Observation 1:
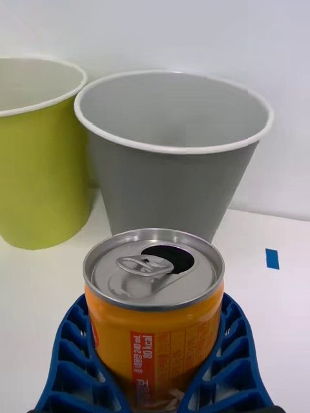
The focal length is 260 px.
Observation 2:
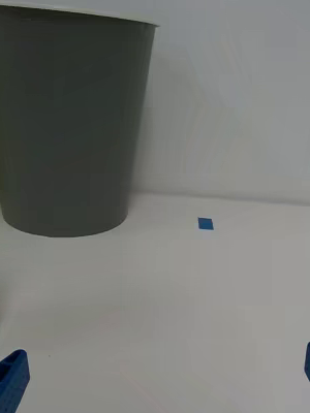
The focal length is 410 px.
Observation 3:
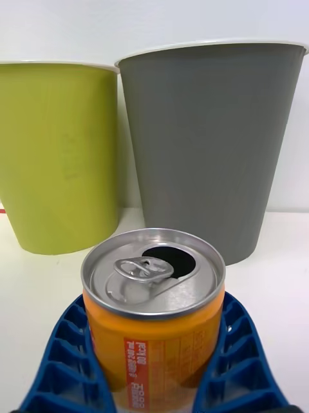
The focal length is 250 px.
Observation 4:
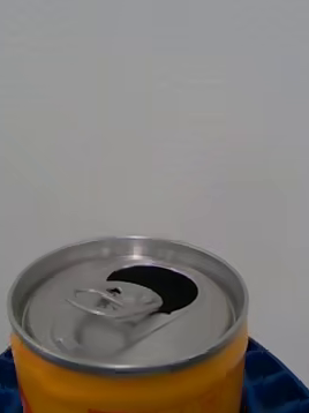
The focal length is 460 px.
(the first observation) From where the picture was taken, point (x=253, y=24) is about 29 centimetres away.
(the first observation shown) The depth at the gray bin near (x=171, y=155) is 20 centimetres.
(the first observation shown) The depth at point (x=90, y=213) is 47 centimetres.
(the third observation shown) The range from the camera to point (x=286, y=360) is 19 centimetres.
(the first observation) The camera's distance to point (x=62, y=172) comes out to 33 centimetres.
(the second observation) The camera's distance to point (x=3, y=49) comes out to 38 centimetres.
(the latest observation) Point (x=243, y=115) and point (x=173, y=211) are 5 centimetres apart.
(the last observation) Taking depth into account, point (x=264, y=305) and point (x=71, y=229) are 10 centimetres apart.
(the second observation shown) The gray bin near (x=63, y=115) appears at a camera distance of 41 centimetres.
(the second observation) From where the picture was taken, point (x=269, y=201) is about 64 centimetres away.
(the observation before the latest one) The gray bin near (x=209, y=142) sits 24 centimetres from the camera.
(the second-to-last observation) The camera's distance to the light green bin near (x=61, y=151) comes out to 29 centimetres.
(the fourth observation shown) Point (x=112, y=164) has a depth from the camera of 21 centimetres.
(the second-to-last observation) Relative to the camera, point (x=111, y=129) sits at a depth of 33 centimetres.
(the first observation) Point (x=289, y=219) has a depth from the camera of 47 centimetres.
